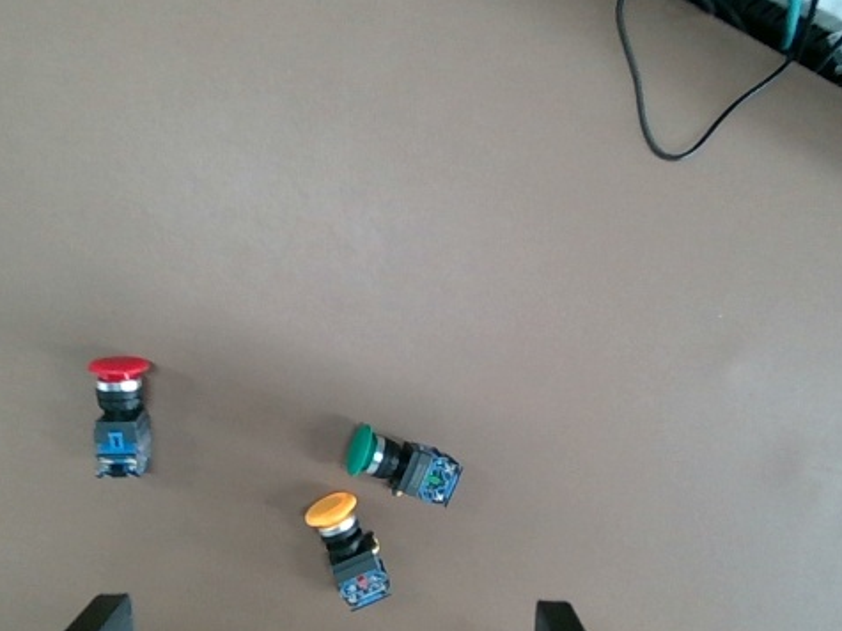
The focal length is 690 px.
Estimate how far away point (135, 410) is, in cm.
46.8
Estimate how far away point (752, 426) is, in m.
0.552
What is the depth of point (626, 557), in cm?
55.3
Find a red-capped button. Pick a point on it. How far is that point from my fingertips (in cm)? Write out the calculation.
Where the fingertips would meet: at (340, 617), depth ≈ 16.4 cm
Red-capped button: at (110, 369), depth ≈ 44.7 cm
Ahead = object depth − fingertip depth = 44.7 − 16.4 = 28.3 cm
Right of the fingertips ≈ -16.8 cm
Down from the fingertips ≈ -5.9 cm
Straight-line distance = √(ahead² + right² + down²) = √(28.3² + (-16.8)² + (-5.9)²) = 33.4 cm
